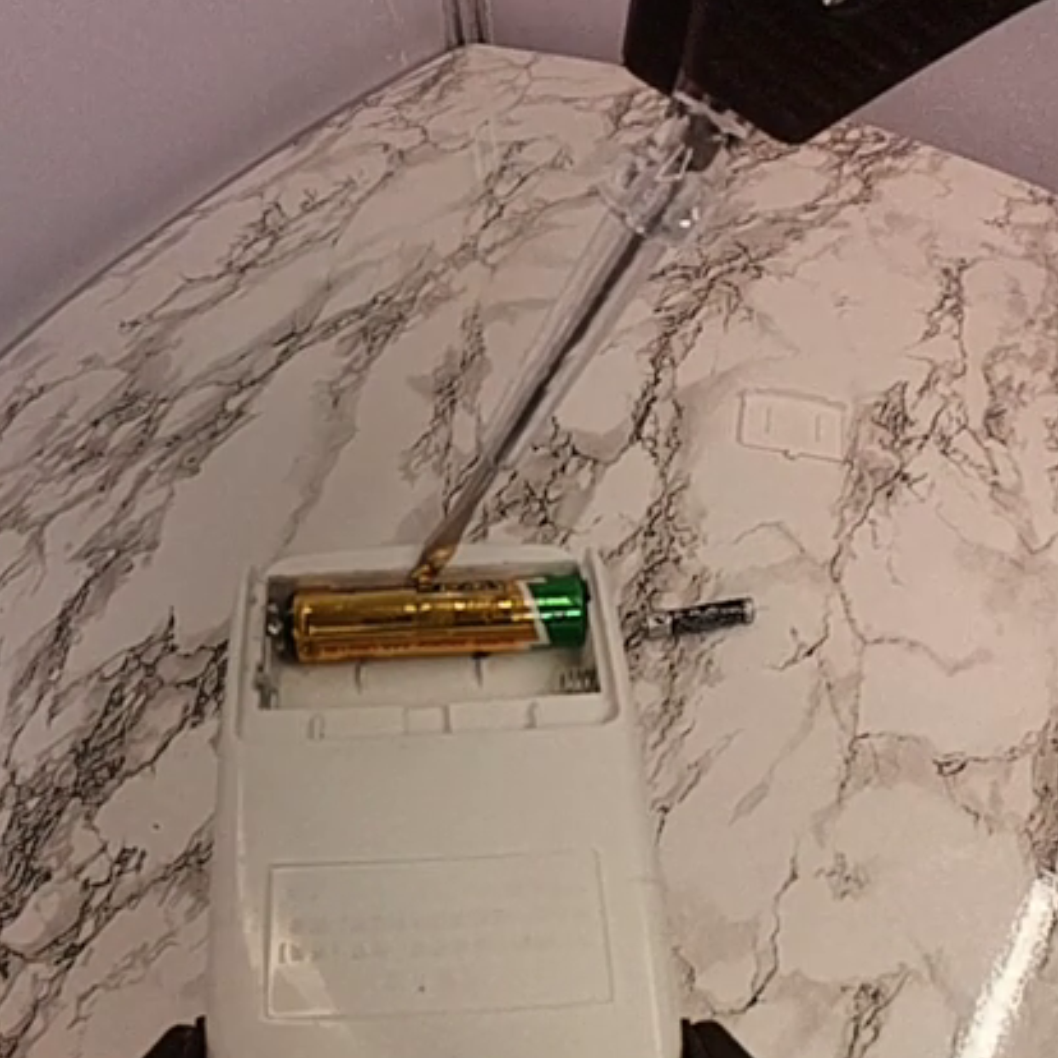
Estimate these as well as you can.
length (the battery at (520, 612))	4.1 centimetres.
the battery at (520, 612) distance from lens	11.9 centimetres.
